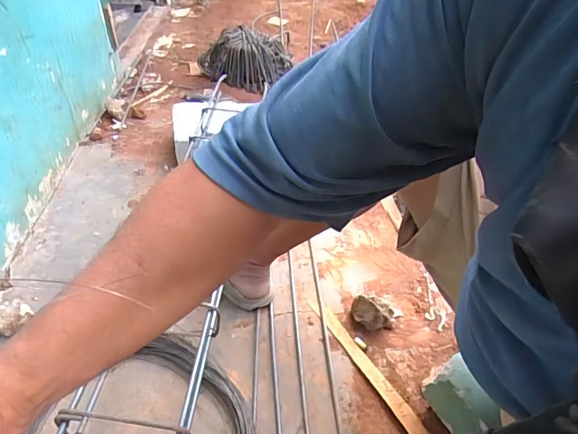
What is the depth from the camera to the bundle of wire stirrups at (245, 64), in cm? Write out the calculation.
Edges: (258, 31), (212, 82)
Actual size across the view ≈ 22.3 cm
Apparent size = √((258 − 212)² + (82 − 31)²) = 69 px
Focal length ≈ 430 px
Distance from the camera = focal length × actual size / apparent size = 430 × 22.3 / 69 = 139.0 cm
